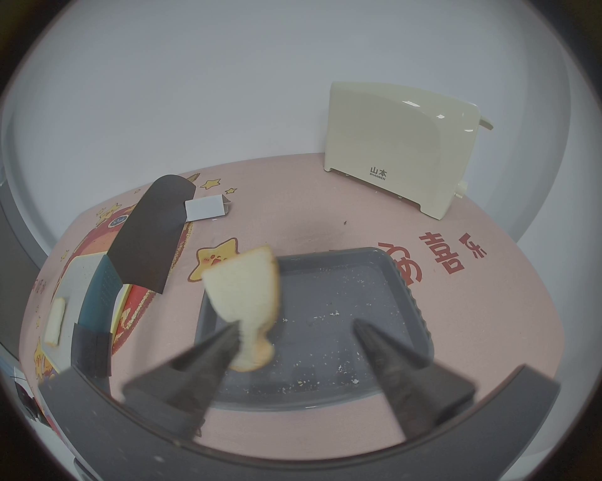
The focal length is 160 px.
Work out which of the surface at (440, 322) and the surface at (188, 271) is closer to the camera. -> The surface at (440, 322)
does the grey tray at (410, 301) sit further than 15 centimeters away from the lens
True or false? -> False
Any idea how far the surface at (440, 322) is from the grey tray at (410, 301)? No need to be exact. -> 4 centimeters
What's the z-distance of the surface at (410, 164) from the camera? No need to be exact. -> 18 centimeters
What's the distance from my viewpoint to the surface at (340, 207)? No need to be exact. -> 21 centimeters
Please tell me the depth of the surface at (170, 168) as seen from the camera. No need to be exact. -> 33 centimeters
